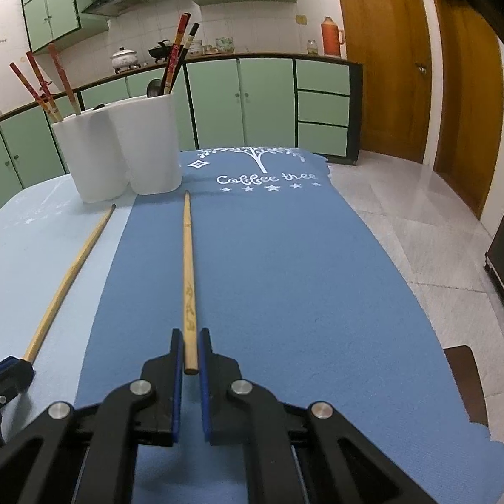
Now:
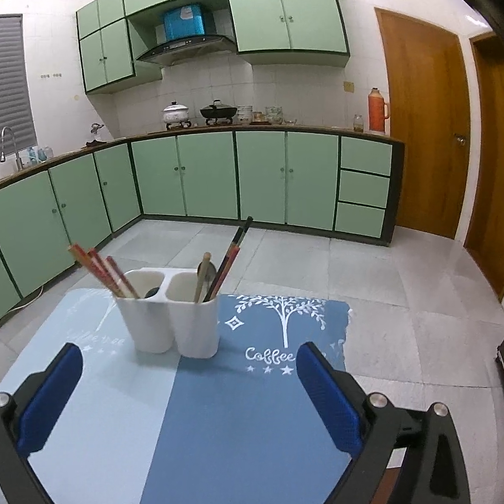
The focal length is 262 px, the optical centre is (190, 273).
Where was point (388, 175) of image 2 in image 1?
[347, 94]
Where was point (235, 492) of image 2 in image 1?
[246, 326]
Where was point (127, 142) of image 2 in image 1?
[77, 91]
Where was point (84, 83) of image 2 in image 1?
[30, 44]
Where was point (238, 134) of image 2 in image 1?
[188, 66]
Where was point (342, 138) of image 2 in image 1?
[296, 61]
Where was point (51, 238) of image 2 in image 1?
[6, 192]
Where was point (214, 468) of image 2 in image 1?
[201, 294]
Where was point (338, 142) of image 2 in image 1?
[293, 65]
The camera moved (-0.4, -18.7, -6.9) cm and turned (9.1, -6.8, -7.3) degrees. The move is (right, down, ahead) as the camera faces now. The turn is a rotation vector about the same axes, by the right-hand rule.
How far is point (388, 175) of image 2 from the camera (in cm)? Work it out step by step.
Same point in image 1: (347, 94)
Lens distortion: too large to triangulate
Depth by eye: about 124.7 cm
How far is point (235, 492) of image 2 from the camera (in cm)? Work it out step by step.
Same point in image 1: (246, 326)
Lens distortion: too large to triangulate
Depth by eye: about 21.6 cm
